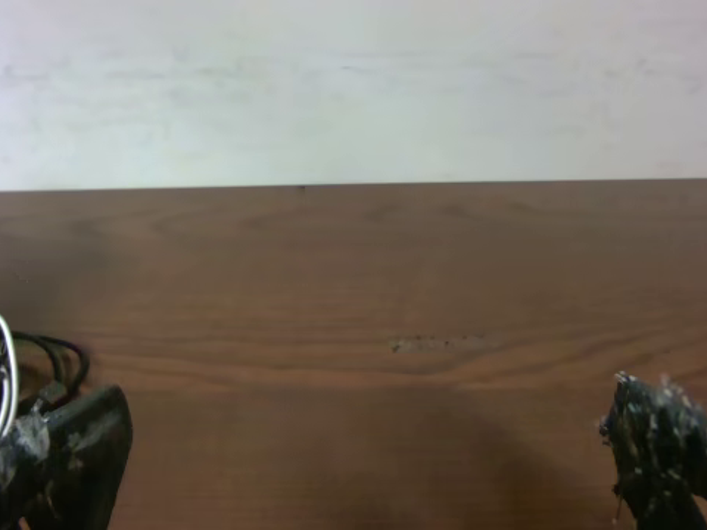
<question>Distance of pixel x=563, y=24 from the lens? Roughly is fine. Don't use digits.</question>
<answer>fifty-one centimetres</answer>
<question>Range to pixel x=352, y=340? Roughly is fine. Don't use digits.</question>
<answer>thirty-seven centimetres</answer>
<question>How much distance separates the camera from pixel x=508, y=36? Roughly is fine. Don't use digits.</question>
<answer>fifty-two centimetres</answer>
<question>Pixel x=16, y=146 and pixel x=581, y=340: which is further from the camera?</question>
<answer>pixel x=16, y=146</answer>
